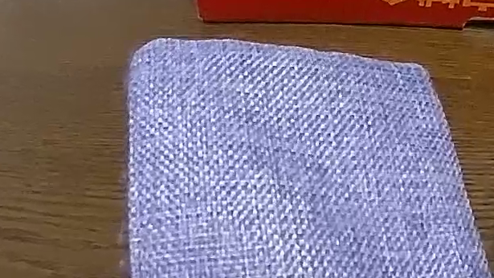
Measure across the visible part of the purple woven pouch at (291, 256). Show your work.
Actual size ≈ 9.1 cm
Endpoints: (126, 256), (486, 258)
Size in pixels = √((486 - 126)² + (258 - 256)²) = 360 px
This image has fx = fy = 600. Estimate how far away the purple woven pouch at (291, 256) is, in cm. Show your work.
Distance = focal length · actual size / size in pixels = 600 · 9.1 / 360 = 15.2 cm
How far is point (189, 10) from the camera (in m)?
0.30
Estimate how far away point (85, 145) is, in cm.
21.7
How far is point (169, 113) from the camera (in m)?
0.15
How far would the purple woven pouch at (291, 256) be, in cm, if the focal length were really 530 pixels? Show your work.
Distance = focal length · actual size / size in pixels = 530 · 9.1 / 360 = 13.4 cm
